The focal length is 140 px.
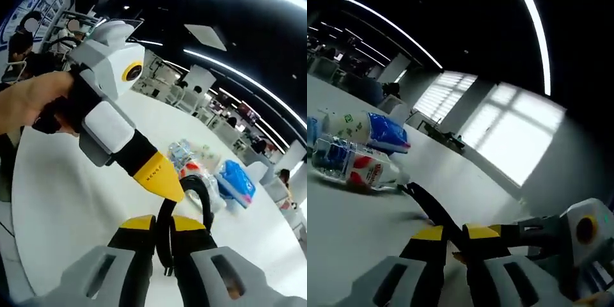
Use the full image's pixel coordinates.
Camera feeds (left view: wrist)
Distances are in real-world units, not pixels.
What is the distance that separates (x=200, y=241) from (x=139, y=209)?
4.94 inches

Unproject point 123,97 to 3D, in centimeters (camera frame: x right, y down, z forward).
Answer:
(-12.7, -22.9, 52.0)

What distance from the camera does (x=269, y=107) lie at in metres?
3.387

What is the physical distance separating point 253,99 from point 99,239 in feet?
18.614

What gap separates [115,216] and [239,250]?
270mm

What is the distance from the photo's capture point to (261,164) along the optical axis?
0.279m

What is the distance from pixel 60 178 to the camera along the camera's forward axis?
0.475 feet

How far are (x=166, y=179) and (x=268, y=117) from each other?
5826mm

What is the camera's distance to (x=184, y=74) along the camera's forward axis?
4410 millimetres

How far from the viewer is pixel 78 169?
17.4 cm

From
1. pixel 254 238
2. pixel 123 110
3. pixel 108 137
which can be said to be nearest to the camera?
pixel 108 137

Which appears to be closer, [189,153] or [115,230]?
[115,230]

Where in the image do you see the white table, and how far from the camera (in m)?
(65,198), 0.130 m

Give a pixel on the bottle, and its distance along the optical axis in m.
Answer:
[194,167], 0.256 m

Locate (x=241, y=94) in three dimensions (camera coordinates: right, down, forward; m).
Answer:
(3.316, -2.272, 3.973)

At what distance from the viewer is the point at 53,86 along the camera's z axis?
0.270 ft

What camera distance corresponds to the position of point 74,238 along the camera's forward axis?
0.102 metres

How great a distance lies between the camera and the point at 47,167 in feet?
0.464

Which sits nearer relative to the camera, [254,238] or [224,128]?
[254,238]
